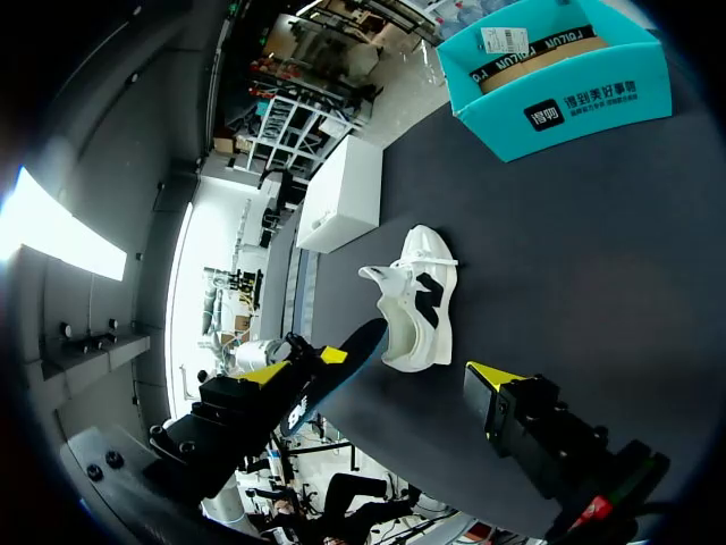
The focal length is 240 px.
Need depth of the spot at pixel [406, 117] from the camera.

Roughly 212 centimeters.

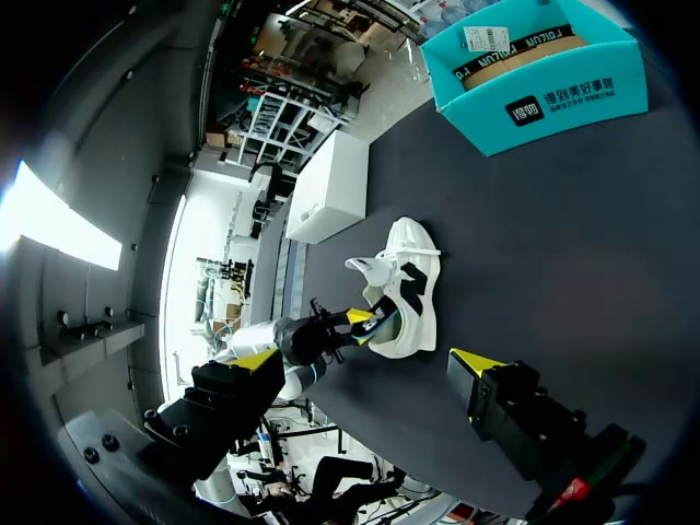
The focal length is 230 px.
Need depth of the spot at pixel [473, 270] from the camera.

Roughly 38 centimeters.

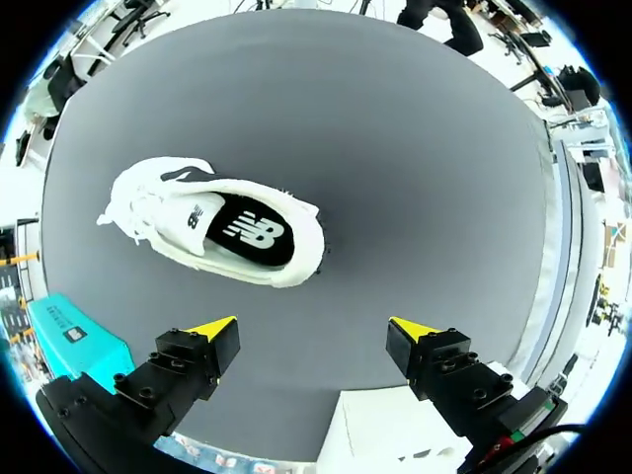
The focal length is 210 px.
Need depth of the spot at pixel [414, 246] from the camera.

Roughly 25 centimeters.

